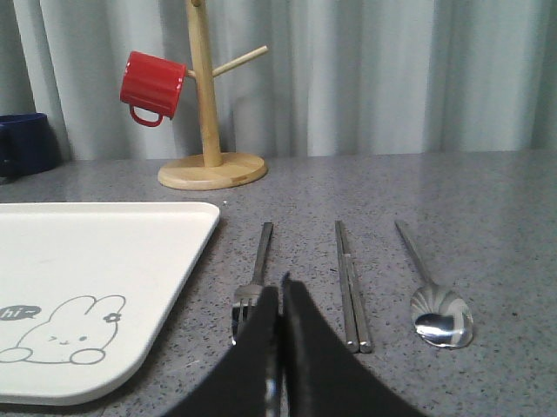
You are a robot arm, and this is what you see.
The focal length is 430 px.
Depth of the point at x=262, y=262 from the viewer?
35.2 cm

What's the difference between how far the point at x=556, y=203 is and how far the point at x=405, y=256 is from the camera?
9.2 cm

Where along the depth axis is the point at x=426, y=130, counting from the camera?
65.2 cm

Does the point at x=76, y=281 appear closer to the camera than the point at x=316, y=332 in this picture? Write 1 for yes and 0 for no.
0

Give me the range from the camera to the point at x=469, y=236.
38.6 cm

